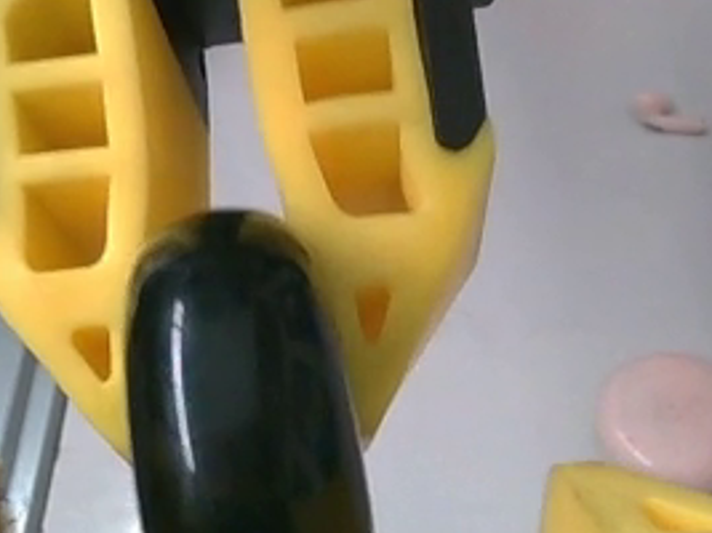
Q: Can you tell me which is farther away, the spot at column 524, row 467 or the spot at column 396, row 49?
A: The spot at column 524, row 467
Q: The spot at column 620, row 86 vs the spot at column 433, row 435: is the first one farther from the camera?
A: Yes
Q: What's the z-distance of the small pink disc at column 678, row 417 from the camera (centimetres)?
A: 36.0 centimetres
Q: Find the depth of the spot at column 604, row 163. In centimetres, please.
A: 45.5 centimetres
